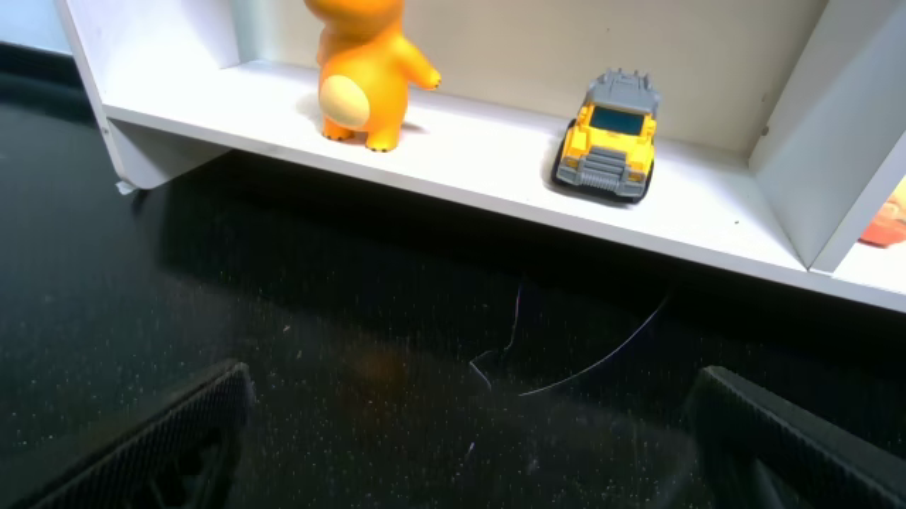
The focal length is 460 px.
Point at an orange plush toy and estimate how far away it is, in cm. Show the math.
Location: (370, 58)
Opposite edges: (320, 79), (430, 64)
Span in pixels = √((430 - 320)² + (79 - 64)²) = 111 px
True span ≈ 7.7 cm
Distance = focal length × true span / span in pixels = 460 × 7.7 / 111 = 31.9 cm
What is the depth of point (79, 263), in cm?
34.7
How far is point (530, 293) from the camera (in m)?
0.367
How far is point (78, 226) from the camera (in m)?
0.387
